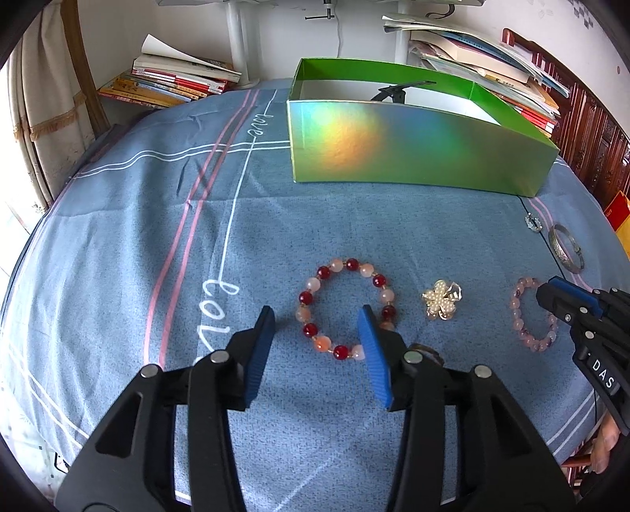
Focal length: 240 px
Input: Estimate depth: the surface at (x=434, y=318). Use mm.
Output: 125 millimetres
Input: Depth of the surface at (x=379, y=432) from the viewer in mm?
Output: 91 millimetres
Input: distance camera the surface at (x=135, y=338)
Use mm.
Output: 117 millimetres
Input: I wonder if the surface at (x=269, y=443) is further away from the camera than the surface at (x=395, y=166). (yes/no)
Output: no
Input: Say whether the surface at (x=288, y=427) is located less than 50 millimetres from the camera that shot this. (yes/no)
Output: no
